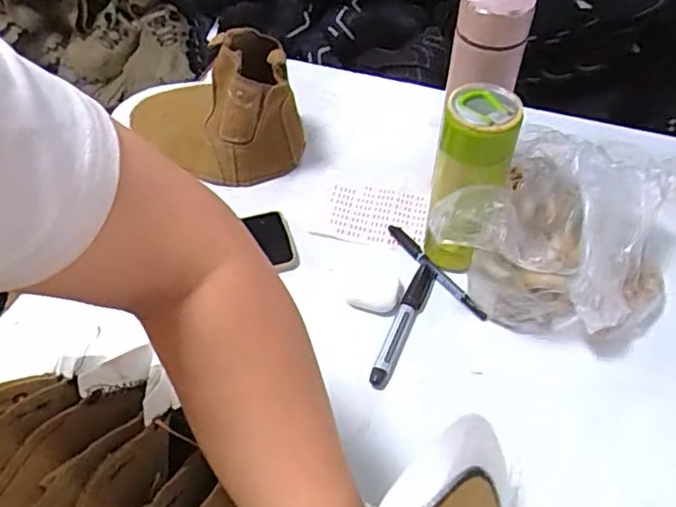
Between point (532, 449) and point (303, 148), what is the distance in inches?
16.19

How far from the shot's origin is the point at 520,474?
47.9cm

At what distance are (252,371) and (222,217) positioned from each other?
0.08m

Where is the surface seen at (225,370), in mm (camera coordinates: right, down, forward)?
(-57, 59, 301)

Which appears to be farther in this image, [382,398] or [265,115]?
[265,115]

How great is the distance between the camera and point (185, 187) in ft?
0.96

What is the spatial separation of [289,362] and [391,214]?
362mm

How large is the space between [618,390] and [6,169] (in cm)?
50.3

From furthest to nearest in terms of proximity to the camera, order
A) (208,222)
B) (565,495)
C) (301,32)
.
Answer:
(301,32), (565,495), (208,222)

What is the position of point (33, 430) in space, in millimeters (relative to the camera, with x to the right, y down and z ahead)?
(-187, 109, 365)

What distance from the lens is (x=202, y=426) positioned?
316 millimetres

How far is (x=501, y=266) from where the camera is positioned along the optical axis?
1.911 feet

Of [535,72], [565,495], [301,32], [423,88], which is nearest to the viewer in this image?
[565,495]

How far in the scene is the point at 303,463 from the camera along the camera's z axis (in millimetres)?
317

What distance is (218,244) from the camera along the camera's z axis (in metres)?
0.30

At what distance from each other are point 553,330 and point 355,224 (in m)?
0.23

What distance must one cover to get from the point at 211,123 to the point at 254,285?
407 mm

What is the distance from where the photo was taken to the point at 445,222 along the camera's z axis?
0.49 m

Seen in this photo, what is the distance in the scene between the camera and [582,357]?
54.3 cm

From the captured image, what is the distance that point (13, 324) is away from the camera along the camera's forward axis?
577mm

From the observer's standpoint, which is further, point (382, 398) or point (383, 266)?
point (383, 266)

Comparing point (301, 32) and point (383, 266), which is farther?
point (301, 32)

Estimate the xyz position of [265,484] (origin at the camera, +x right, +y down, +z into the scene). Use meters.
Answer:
(-0.038, 0.123, 0.314)
